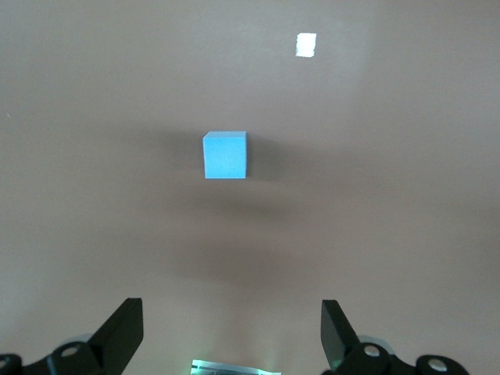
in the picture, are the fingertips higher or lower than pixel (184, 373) higher
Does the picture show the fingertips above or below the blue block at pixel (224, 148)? below
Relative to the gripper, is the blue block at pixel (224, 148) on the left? yes
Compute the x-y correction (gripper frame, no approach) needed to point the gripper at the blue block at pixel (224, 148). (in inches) left: 1.2, up: 3.9
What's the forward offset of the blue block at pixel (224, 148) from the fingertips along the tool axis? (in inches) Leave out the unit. 11.0
